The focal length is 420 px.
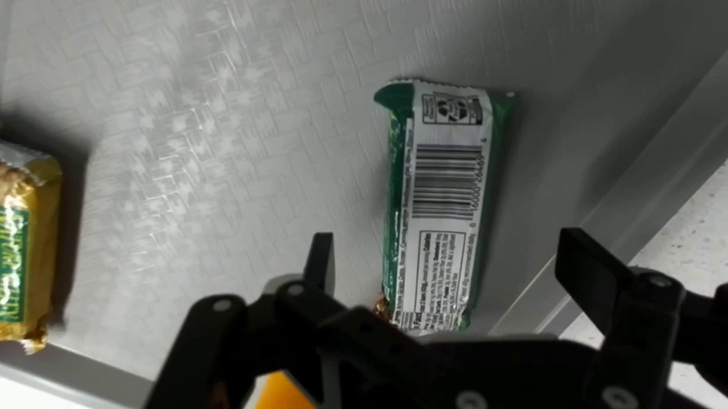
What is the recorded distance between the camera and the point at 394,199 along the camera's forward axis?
169 millimetres

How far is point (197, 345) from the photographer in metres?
0.091

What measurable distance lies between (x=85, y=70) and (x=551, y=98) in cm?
19.4

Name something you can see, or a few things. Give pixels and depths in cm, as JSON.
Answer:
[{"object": "dark green candy bar", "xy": [446, 187], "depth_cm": 16.5}]

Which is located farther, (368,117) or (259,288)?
(259,288)

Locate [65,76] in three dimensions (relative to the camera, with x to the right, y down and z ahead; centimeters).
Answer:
(-12.7, -5.2, 17.4)

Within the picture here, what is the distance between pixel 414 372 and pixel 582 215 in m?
0.150

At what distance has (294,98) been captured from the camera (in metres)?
0.175

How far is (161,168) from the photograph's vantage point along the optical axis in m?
0.190

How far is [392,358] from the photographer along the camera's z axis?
0.080 meters

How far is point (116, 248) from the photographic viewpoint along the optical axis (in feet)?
0.688

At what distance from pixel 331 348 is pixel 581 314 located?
175 millimetres

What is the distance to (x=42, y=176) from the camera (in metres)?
0.173

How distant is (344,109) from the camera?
176 millimetres

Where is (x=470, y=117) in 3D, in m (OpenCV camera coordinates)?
(0.038, -0.031, 0.155)

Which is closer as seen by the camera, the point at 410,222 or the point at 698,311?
the point at 698,311

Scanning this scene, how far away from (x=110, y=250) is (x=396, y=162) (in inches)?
6.09
